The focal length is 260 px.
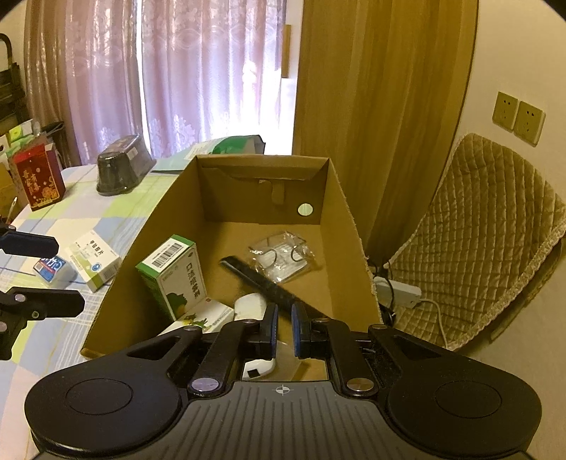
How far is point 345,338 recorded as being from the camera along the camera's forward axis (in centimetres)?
8.0

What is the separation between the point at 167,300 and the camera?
22.7 cm

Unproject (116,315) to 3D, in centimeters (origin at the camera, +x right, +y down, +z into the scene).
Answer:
(-13.7, 5.9, 18.4)

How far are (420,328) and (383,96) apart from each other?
2.107 feet

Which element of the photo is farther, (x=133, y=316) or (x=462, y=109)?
(x=462, y=109)

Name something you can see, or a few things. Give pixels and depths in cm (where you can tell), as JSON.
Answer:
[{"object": "upright green medicine box", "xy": [173, 272], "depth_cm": 22.6}, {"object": "small blue pack", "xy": [50, 267]}, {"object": "quilted chair", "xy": [478, 226], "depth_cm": 50.1}, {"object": "black remote", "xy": [262, 280], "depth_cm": 34.0}, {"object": "black container", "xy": [122, 170], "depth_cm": 51.7}, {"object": "open cardboard box", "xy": [350, 226], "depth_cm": 25.5}]

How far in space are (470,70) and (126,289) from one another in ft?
3.019

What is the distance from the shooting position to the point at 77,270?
349 mm

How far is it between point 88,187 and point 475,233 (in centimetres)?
97.9

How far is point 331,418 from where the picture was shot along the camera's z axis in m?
0.047

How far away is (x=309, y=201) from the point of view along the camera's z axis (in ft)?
1.410

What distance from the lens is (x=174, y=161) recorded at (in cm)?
60.9

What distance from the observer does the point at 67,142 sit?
126.9 centimetres

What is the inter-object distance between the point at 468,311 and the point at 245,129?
138.1 cm

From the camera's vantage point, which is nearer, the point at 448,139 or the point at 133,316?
the point at 133,316

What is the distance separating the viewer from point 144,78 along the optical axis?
45.01 inches

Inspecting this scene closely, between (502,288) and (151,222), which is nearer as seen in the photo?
(151,222)

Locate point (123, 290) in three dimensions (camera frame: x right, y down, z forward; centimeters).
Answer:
(-13.7, 3.9, 19.7)
